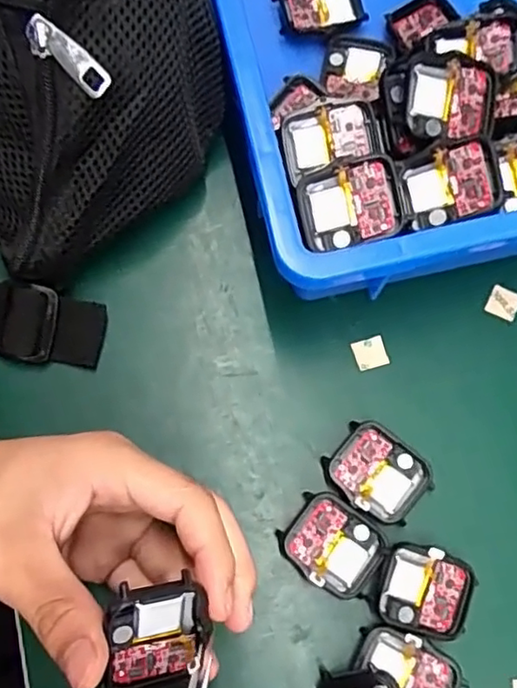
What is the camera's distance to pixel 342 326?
1.057ft

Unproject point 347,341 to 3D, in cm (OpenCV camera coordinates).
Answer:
(4.6, 0.0, 32.1)

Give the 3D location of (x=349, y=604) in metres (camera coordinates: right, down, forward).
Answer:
(0.043, 0.123, 0.279)

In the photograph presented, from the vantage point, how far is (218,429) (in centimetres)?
30.4

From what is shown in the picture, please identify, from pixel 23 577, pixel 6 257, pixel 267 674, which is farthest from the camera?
pixel 6 257

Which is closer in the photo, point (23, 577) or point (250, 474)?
point (23, 577)

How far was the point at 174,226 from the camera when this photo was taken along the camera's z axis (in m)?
0.341

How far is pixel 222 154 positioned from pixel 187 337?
0.104 meters

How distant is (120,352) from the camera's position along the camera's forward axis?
1.036ft

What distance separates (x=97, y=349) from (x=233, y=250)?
0.090 metres

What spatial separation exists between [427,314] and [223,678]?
0.207m

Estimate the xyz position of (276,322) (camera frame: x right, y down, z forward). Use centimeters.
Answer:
(0.9, -1.0, 32.4)

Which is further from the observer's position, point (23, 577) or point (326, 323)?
point (326, 323)

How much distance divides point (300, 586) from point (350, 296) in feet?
0.486

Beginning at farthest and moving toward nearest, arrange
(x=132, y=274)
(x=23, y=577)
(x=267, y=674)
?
(x=132, y=274)
(x=267, y=674)
(x=23, y=577)

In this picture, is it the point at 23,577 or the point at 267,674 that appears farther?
the point at 267,674

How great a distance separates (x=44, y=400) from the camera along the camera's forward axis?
0.308 metres

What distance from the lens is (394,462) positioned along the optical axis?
0.963ft

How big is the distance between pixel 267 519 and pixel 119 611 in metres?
0.106

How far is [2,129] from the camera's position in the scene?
28.4 centimetres

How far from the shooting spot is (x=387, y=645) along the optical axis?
0.876 ft

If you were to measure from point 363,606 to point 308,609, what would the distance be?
0.026 meters

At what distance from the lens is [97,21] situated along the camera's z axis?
0.272 m
